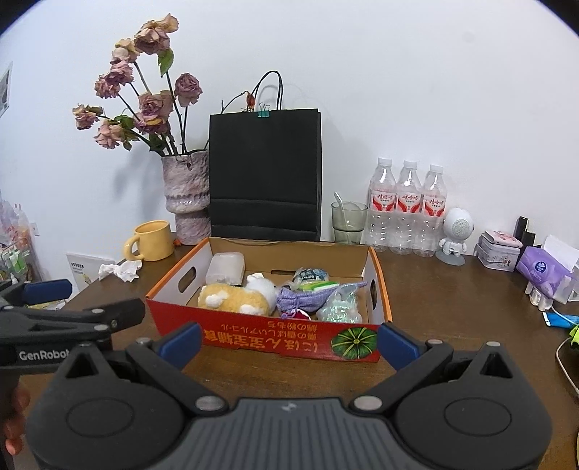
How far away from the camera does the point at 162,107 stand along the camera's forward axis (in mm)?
446

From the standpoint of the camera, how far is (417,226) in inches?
23.54

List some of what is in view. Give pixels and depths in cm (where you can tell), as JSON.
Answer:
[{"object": "purple knitted pouch", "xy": [304, 300], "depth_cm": 38.2}, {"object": "glittery clear bag", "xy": [340, 307]}, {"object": "spoon", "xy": [339, 200], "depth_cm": 65.8}, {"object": "small round packet", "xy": [308, 275], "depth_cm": 49.7}]

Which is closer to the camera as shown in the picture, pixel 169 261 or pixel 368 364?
pixel 368 364

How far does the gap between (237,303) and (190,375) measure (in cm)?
11.9

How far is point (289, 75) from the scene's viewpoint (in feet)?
1.78

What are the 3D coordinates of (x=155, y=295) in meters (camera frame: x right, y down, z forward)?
(-0.200, 0.050, 0.358)

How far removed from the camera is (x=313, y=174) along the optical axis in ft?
1.73

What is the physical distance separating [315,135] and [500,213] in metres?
0.54

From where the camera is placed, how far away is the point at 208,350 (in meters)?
0.35

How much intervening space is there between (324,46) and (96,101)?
31.59 inches

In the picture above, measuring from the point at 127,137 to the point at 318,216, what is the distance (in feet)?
1.65

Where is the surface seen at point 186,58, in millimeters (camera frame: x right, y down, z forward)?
(-296, -570, 553)

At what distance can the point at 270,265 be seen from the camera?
1.784 ft

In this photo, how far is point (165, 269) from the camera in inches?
22.40

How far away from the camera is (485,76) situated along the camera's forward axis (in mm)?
416

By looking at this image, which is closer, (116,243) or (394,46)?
(394,46)

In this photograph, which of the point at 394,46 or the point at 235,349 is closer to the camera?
the point at 235,349
